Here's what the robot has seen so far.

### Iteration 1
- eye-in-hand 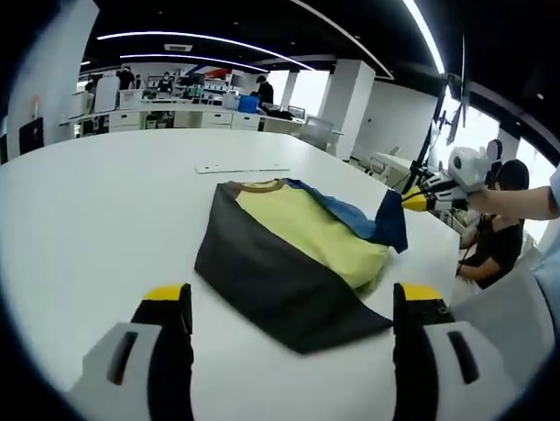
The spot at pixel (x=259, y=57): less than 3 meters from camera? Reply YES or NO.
NO
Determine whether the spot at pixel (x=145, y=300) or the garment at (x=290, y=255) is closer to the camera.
The spot at pixel (x=145, y=300)
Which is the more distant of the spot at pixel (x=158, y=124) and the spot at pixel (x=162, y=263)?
The spot at pixel (x=158, y=124)

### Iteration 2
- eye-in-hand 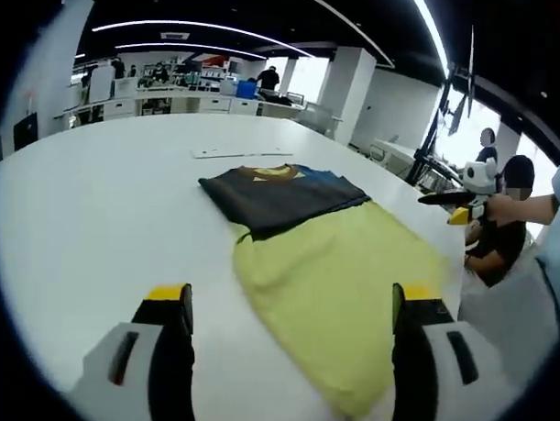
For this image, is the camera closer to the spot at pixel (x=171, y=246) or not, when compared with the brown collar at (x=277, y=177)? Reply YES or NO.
YES
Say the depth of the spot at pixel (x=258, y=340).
0.14 meters
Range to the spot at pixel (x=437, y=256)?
0.29 meters

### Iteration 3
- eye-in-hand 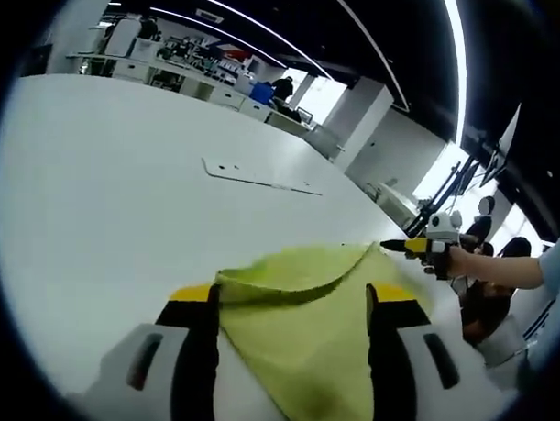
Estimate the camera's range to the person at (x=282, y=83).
3.87 meters
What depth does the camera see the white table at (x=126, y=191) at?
0.16 meters
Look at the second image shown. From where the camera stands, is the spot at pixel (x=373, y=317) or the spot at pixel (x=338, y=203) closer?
The spot at pixel (x=373, y=317)
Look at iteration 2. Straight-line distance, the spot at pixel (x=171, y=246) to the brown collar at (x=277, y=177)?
0.25 meters
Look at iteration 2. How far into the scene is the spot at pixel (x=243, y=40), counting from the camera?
4.29 meters
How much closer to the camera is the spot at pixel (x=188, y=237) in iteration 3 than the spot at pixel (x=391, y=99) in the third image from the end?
3.66 meters
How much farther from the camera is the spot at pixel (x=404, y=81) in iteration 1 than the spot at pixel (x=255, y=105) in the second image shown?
1.12 meters
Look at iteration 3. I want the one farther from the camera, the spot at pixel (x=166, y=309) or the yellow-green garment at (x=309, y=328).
The yellow-green garment at (x=309, y=328)
